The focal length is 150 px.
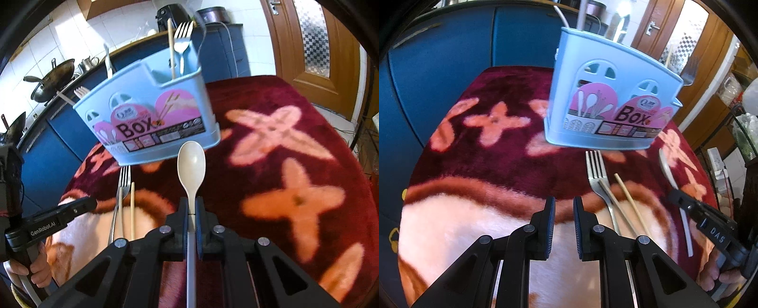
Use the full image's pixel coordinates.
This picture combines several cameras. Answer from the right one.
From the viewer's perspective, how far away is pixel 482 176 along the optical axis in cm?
13.5

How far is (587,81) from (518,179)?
0.118 meters

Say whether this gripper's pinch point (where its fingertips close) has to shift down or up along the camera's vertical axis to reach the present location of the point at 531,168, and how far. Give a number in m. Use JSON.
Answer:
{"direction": "up", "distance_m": 0.028}

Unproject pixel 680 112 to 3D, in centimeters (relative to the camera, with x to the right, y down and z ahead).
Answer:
(121.4, -52.1, 113.4)

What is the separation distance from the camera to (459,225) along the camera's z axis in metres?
0.100

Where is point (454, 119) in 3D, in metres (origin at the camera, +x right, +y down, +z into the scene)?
(-0.179, -0.069, 0.178)

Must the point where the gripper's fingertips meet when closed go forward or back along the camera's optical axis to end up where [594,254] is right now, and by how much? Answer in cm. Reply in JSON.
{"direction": "back", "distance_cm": 6.9}

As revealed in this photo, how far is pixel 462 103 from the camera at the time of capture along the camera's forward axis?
8.04 inches

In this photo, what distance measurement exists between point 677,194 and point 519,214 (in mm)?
193

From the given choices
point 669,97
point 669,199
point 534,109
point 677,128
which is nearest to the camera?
point 669,97

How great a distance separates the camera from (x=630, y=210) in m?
0.150

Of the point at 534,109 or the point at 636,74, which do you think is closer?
the point at 636,74

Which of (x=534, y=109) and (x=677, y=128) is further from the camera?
(x=677, y=128)

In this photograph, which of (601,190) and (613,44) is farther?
(601,190)

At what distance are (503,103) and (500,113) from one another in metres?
0.028

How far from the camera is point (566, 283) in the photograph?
0.311 feet

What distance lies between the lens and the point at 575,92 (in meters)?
0.132

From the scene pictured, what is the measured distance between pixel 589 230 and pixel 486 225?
0.093 metres

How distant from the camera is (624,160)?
0.642ft

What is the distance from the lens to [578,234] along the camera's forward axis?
7.4cm

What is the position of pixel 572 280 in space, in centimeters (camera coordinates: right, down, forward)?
(0.6, 10.4, 9.7)

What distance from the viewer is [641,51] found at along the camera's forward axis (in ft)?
3.149

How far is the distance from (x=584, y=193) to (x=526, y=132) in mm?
114

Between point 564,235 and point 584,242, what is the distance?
0.200 feet

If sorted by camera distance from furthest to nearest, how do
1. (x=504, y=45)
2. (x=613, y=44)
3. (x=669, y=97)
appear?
(x=504, y=45) → (x=669, y=97) → (x=613, y=44)

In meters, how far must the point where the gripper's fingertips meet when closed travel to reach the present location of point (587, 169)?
0.056

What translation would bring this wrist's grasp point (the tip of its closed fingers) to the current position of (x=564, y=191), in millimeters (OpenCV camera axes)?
(-1, -5, 18)
